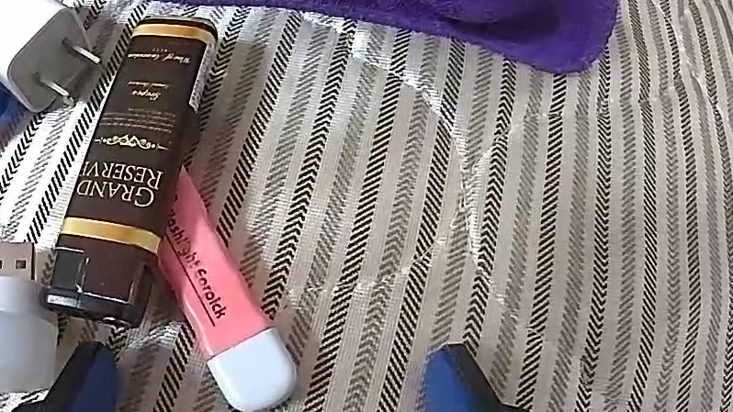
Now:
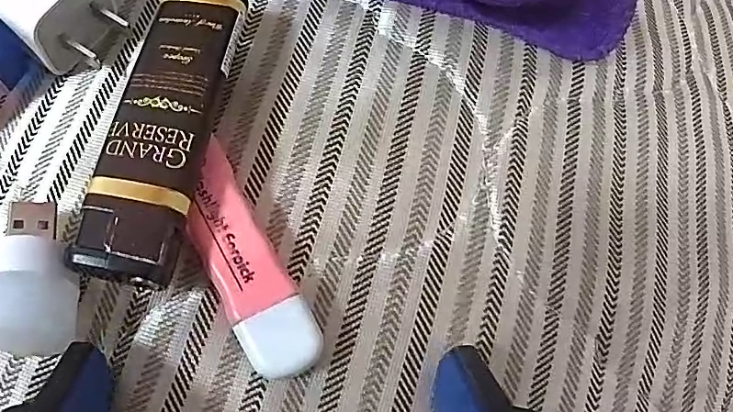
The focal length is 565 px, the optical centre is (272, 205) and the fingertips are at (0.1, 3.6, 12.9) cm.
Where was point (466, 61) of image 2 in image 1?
[442, 80]
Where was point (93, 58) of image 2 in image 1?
[66, 96]
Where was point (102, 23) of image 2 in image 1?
[75, 59]
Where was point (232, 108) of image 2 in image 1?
[205, 140]
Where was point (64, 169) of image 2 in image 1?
[43, 207]
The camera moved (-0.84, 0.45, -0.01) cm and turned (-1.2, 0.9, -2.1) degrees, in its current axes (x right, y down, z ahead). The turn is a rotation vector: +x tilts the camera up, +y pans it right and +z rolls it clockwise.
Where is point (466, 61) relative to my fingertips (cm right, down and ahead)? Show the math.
In image 1: (442, 80)
Lens distortion: too large to triangulate
Depth by eye ≈ 14.8 cm
Right of the camera ≈ 5.4 cm
Down from the camera ≈ -4.1 cm
Offset = (right, down, depth) - fingertips = (5.4, -4.1, 14.8) - (0.1, 3.6, 12.9) = (5.3, -7.7, 1.9) cm
Would closing now pinch that exact spot? no
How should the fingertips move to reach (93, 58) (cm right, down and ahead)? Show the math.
In image 1: (66, 96)
Lens distortion: small
With the camera's turn undone = (66, 96) rotated by (1.2, -0.9, 2.1) degrees = (59, 75)
Disparity in x = 59 - 93 = -34 px
Pixels from centre = 59 - 272 = -213 px
Depth = (focal length · move right - pixels from centre · move ahead) / disparity = (565 · (-0.84) - (-213) · (-0.01)) / (-34) = (-474.6 - 2.13) / (-34) = -476.73 / (-34) = 14.0 cm
Right of the camera ≈ -4.7 cm
Down from the camera ≈ -3.9 cm
Offset = (right, down, depth) - fingertips = (-4.7, -3.9, 14.0) - (0.1, 3.6, 12.9) = (-4.8, -7.5, 1.1) cm
Would closing now pinch that exact spot? no
